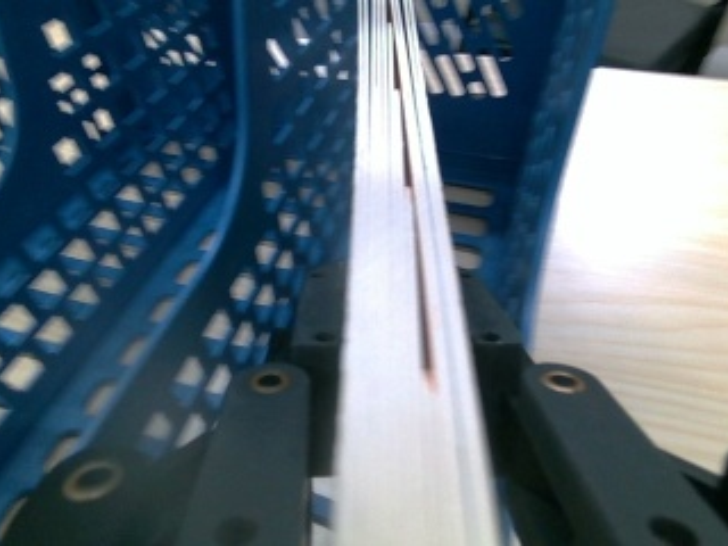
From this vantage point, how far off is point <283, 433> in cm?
About 6.1 cm.
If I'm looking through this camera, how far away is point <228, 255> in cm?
About 14.6 cm from the camera.
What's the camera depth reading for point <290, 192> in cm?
Roughly 17.9 cm.
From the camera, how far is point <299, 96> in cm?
Its depth is about 16.8 cm.
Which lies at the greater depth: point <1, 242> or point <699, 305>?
Point <699, 305>.
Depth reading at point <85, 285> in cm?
About 20.9 cm from the camera.
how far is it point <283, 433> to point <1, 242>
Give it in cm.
Close to 15.5 cm.
